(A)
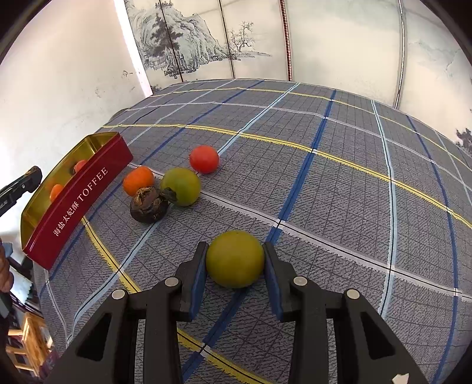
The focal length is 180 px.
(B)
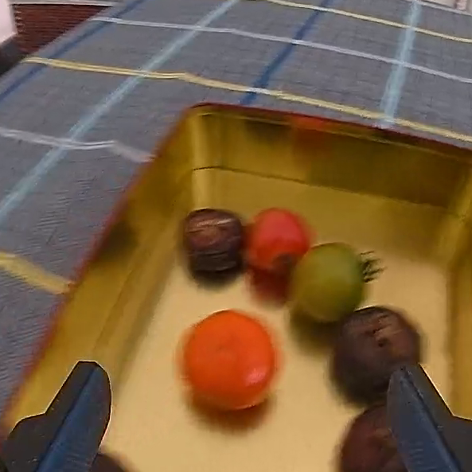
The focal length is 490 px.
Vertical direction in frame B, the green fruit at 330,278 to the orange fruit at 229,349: down.
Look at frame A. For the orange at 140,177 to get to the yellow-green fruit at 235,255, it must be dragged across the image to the right.
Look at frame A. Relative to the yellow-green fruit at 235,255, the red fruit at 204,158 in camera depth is farther.
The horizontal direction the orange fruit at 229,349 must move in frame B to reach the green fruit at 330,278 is right.
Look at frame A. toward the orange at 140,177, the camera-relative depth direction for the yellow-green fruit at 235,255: farther
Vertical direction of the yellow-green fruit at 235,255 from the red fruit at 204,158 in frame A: down
